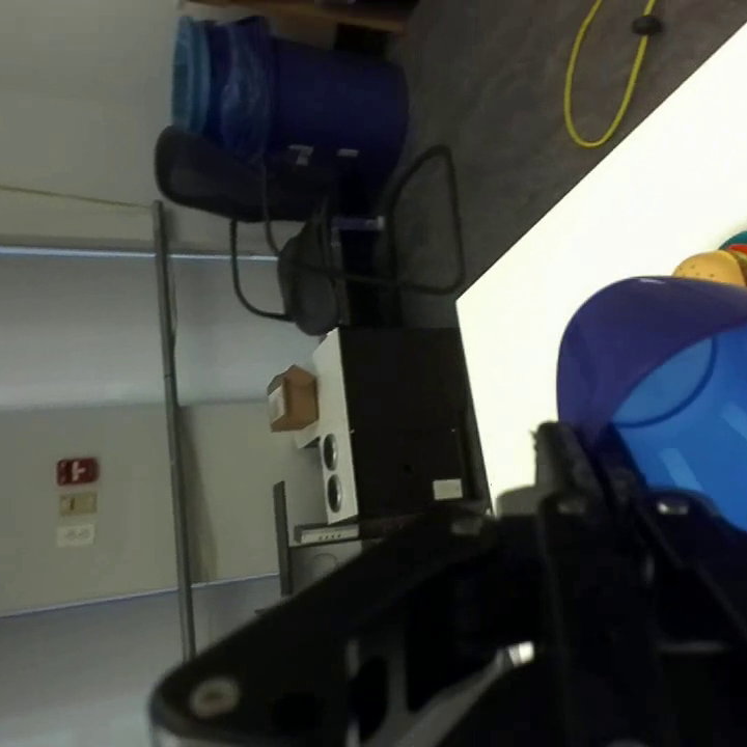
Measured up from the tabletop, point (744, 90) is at 0.000 m.
